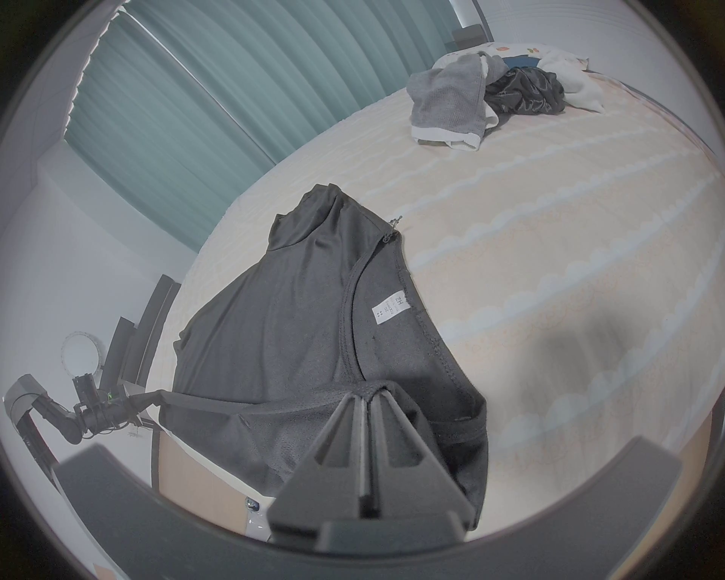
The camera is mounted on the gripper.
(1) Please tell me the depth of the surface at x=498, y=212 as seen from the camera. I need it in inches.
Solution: 6.2 in or so.
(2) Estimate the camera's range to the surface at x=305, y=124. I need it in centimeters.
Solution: 109.2 cm from the camera.
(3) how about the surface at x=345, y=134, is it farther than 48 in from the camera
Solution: No.
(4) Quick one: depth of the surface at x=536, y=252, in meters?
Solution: 0.122 m, roughly.
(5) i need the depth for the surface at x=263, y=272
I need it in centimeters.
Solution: 32.2 cm from the camera.
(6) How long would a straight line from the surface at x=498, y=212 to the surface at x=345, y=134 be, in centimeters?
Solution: The distance is about 68.2 cm.
